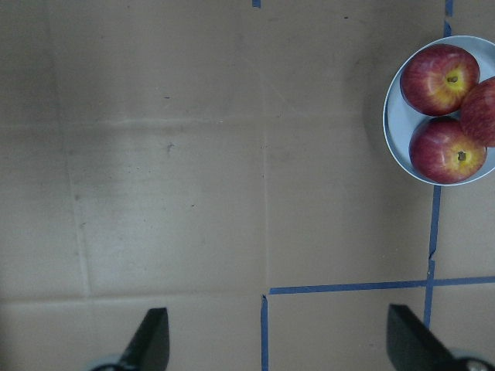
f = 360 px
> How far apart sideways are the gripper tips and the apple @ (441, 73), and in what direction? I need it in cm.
right 19.3 centimetres
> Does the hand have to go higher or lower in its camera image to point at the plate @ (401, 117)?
up
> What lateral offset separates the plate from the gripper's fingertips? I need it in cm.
right 18.0 centimetres
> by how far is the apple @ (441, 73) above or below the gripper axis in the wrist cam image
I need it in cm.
up 15.7 centimetres
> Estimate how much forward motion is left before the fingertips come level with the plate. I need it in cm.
about 30.5 centimetres
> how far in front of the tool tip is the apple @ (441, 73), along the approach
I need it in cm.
about 23.6 centimetres
